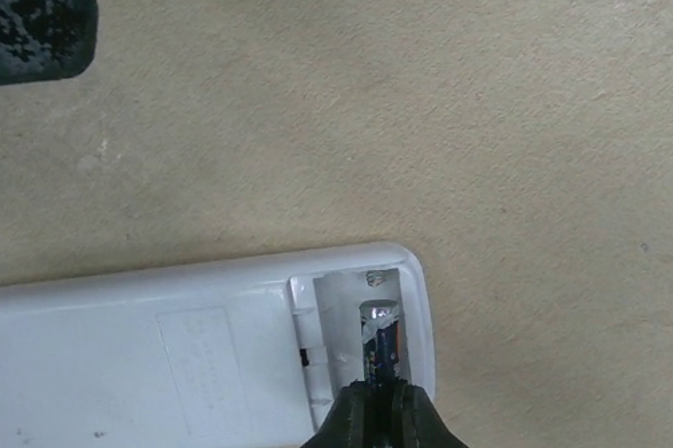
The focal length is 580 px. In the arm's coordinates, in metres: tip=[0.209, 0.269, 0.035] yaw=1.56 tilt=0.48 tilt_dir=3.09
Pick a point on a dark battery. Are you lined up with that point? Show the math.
Dark battery: pixel (376, 310)
Going straight down, the gripper lands at: (384, 342)
Offset right in the image ~ -0.003 m
Offset up in the image ~ 0.017 m
Image right, in the arm's axes = (cos(yaw), sin(yaw)) = (cos(1.56), sin(1.56)) = (0.011, 1.000)
Image up, in the arm's axes = (-sin(yaw), cos(yaw)) = (-1.000, 0.011)
Move = offset right * image right + offset up * image up = -0.003 * (0.011, 1.000) + 0.017 * (-1.000, 0.011) = (-0.017, -0.003) m
Goal = tip + move = (0.209, 0.269) + (-0.017, -0.003) = (0.192, 0.266) m
Distance to move = sqrt((-0.017)**2 + (-0.003)**2) = 0.017 m
Lined up (within 0.02 m)? 0.017 < 0.02, so yes
